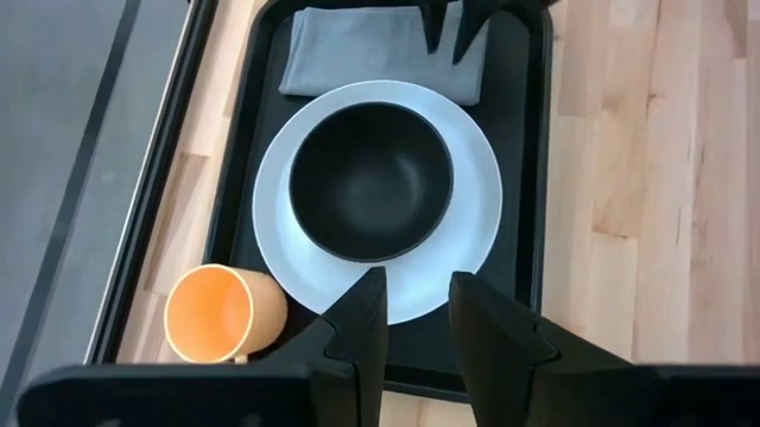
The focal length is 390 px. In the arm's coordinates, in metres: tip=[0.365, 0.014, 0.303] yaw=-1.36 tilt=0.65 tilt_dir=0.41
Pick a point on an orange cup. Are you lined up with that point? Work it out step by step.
Orange cup: pixel (216, 314)
Where the gripper would land, going straight down: (438, 317)
Error right in the picture: about -0.218 m
Error up in the picture: about 0.002 m
Picture right, in the arm's axes = (cos(yaw), sin(yaw)) = (cos(-1.36), sin(-1.36)) = (0.209, -0.978)
Picture up, in the arm's axes = (-sin(yaw), cos(yaw)) = (0.978, 0.209)
Move = error right * picture right + error up * picture up = -0.218 * (0.209, -0.978) + 0.002 * (0.978, 0.209) = (-0.044, 0.214) m
New position = tip + move = (0.365, 0.014) + (-0.044, 0.214) = (0.321, 0.228) m
Distance to move = sqrt((-0.044)^2 + 0.214^2) = 0.218 m
Lined up (within 0.02 m)? 0.218 >= 0.02, so no
